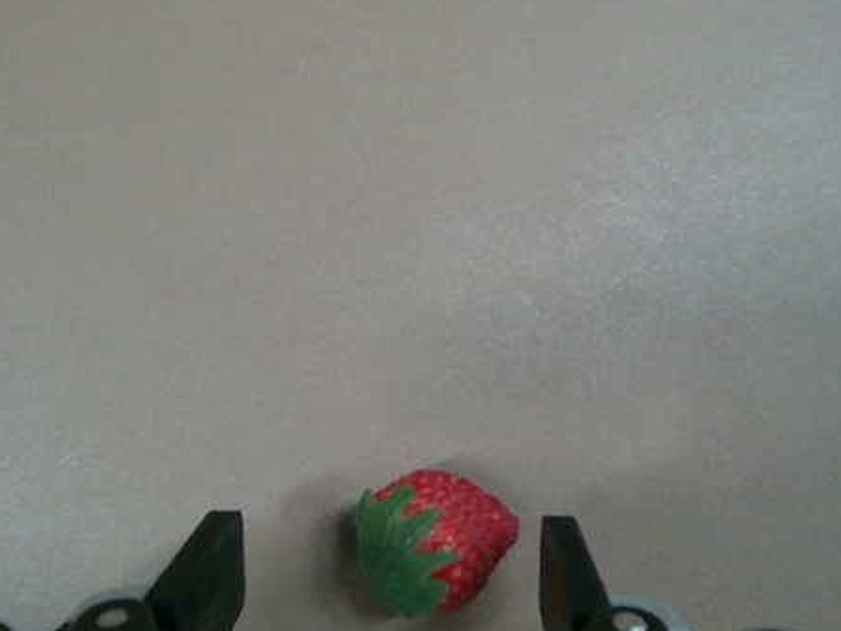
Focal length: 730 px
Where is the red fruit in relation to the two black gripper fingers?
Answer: Between them
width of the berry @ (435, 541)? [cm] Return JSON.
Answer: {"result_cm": 3.4}
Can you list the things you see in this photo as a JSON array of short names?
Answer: ["strawberry", "gripper fingers", "grey surface"]
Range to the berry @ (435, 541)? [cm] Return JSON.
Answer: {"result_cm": 15.6}
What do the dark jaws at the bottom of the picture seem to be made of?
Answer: They look like they're made of black plastic, or perhaps dark-coated metal.
